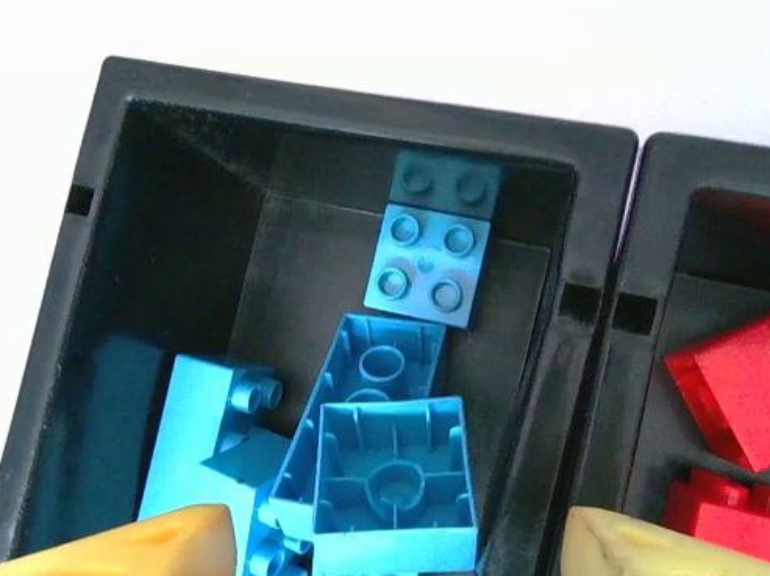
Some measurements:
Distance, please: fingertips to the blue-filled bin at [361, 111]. 0.084 meters
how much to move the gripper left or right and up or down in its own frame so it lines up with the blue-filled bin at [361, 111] left 0.008 meters / up 0.053 meters
